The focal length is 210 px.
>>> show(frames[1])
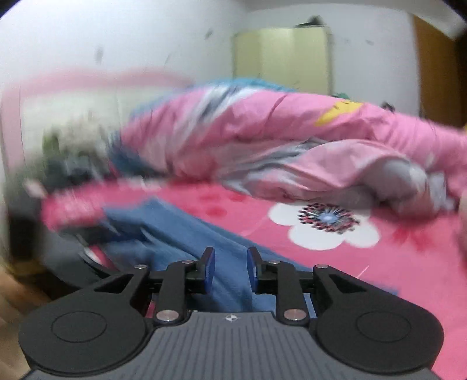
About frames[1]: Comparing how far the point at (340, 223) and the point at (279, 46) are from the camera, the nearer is the point at (340, 223).
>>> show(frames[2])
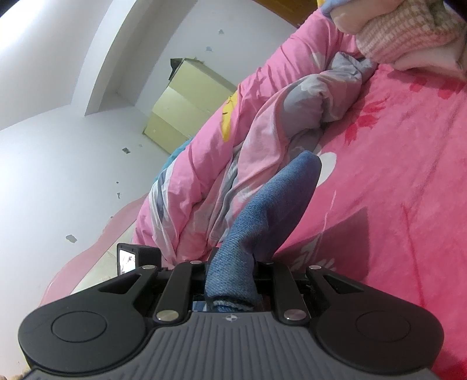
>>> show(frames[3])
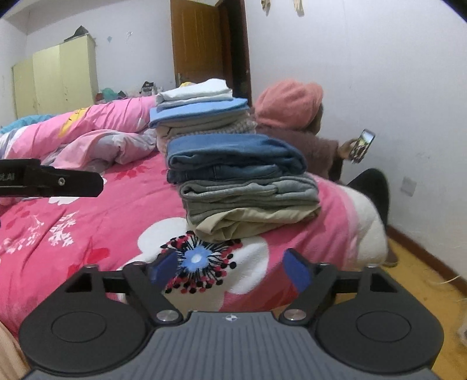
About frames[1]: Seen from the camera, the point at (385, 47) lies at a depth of 1.52 m.
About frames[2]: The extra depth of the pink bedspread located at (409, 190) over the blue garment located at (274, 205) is 0.03 m.
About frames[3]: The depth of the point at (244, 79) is 2.16 m.
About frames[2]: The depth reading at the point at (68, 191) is 1.44 m.
